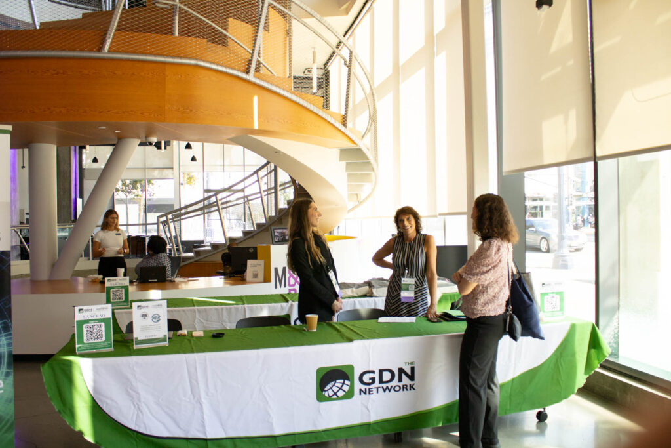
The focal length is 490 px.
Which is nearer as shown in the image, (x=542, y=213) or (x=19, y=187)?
(x=542, y=213)

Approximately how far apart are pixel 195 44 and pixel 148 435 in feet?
12.6

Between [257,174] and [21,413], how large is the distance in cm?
717

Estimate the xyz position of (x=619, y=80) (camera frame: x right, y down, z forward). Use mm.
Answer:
(2011, -1016, 3467)

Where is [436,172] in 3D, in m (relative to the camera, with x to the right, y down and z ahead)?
(1.41, -0.72, 6.86)

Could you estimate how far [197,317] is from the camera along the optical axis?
4.14m

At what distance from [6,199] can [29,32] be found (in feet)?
10.2

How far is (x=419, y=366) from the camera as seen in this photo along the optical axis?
2.82m

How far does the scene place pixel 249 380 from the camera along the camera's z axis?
101 inches

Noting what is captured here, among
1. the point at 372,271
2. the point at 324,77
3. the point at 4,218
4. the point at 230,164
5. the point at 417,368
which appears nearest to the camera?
the point at 4,218

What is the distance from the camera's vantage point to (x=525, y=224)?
5.31 meters

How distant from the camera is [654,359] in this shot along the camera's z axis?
351 cm

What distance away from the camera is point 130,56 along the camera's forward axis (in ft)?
15.1

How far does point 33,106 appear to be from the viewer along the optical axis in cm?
454

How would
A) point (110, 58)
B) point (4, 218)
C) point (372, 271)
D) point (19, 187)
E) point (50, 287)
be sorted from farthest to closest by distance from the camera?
1. point (19, 187)
2. point (372, 271)
3. point (50, 287)
4. point (110, 58)
5. point (4, 218)

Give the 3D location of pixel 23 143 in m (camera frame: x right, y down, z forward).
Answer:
(-3.85, -0.99, 6.05)

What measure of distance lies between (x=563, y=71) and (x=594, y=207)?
121cm

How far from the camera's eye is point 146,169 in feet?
59.2

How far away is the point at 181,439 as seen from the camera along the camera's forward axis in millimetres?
2482

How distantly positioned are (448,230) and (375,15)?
447 centimetres

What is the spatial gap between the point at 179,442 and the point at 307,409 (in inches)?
26.3

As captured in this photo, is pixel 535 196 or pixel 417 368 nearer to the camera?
pixel 417 368

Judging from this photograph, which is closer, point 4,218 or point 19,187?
point 4,218
